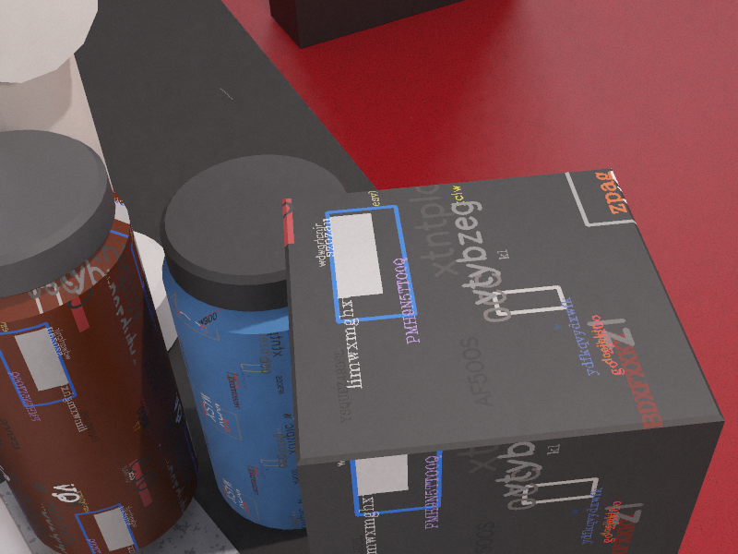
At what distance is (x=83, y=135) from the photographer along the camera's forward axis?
362 mm

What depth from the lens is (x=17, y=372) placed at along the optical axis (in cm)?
28.1

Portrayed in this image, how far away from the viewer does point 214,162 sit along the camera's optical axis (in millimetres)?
537

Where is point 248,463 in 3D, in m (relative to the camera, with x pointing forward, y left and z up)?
(0.337, 0.042, -0.065)

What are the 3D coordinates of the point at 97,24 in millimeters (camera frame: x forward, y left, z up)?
(651, 183, 170)

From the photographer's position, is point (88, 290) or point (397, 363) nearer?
point (397, 363)

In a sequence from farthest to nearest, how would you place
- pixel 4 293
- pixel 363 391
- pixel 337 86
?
pixel 337 86 > pixel 4 293 > pixel 363 391

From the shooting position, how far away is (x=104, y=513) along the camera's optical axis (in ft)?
1.104

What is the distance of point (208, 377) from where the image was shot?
0.310 metres

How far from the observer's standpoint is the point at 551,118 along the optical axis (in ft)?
5.467

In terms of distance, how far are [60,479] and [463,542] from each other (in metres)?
0.184

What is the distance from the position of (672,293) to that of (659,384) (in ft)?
4.101

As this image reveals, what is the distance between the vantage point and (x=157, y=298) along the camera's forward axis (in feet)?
1.364

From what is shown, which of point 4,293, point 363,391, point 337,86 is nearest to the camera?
point 363,391

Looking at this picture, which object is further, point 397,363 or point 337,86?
point 337,86

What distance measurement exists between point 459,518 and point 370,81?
1647mm

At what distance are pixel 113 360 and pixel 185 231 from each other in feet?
0.152

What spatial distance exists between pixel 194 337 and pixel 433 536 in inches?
5.56

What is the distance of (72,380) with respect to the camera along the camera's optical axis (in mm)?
290

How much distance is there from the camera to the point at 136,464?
0.329m

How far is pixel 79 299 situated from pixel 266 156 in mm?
79

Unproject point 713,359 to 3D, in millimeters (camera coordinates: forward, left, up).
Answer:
(1269, -453, -109)
